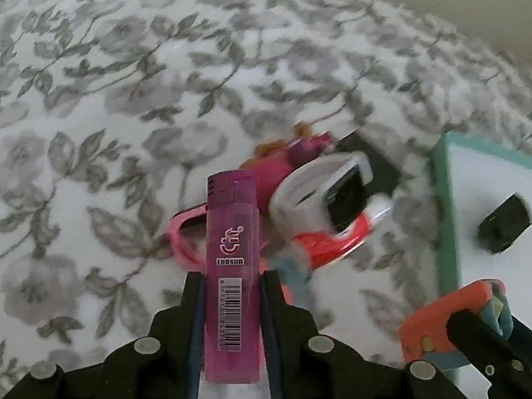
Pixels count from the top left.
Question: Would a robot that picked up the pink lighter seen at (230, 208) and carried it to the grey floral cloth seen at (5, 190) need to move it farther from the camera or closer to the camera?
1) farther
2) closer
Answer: 1)

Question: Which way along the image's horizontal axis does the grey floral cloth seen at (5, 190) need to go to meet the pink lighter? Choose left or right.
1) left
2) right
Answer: 2)

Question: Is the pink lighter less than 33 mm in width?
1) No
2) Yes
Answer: 2)

